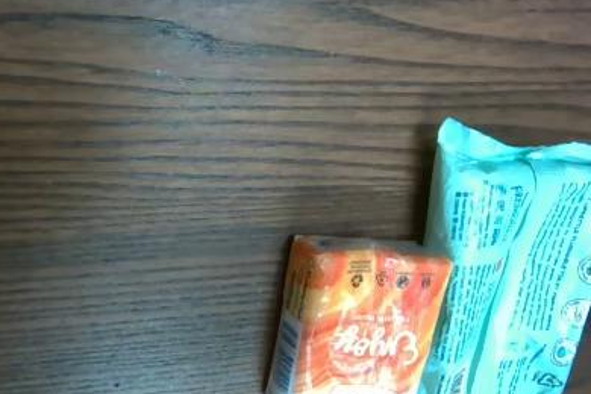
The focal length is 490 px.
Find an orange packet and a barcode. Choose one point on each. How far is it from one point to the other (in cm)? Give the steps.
Orange packet: pixel (364, 284), depth ≈ 16.6 cm
Barcode: pixel (290, 334), depth ≈ 17.8 cm
Offset across the image ≈ 3.0 cm
Depth offset = 17.8 − 16.6 = 1.2 cm
Total distance = √(offset across the image² + depth offset²) = √(3.0² + 1.2²) = 3.2 cm
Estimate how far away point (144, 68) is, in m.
0.151
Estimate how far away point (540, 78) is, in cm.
18.4
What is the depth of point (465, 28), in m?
0.171
